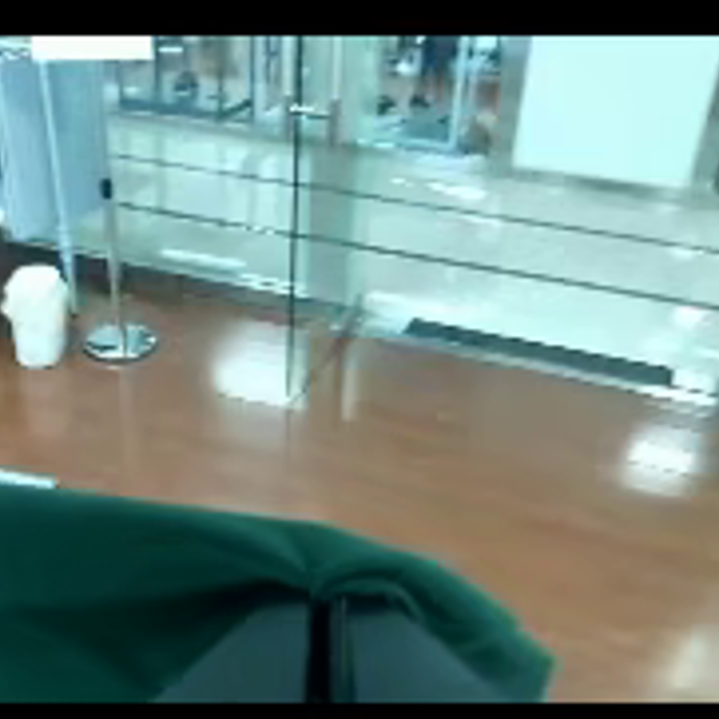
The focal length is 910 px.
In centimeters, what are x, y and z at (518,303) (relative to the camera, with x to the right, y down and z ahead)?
(26.8, -9.3, 156.6)

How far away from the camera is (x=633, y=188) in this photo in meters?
1.41

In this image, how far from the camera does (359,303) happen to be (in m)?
1.67

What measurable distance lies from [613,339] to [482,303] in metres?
0.22

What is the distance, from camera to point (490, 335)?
1606 millimetres

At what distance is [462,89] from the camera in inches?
56.44

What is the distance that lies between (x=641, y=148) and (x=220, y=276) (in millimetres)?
781

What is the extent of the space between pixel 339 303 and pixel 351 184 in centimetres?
23.0

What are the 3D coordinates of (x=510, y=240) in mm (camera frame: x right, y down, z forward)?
(246, -194, 1522)

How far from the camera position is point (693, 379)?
4.978 ft

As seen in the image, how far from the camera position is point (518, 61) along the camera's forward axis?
4.536ft

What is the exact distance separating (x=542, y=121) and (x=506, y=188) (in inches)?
4.68

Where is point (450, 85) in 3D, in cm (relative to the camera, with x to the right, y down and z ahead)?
(13.9, -41.9, 143.5)

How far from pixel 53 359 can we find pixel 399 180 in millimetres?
644

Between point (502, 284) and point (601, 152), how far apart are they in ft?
0.88

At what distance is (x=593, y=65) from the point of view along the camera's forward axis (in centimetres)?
134.6

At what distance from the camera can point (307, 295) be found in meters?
1.70

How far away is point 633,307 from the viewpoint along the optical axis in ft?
4.92
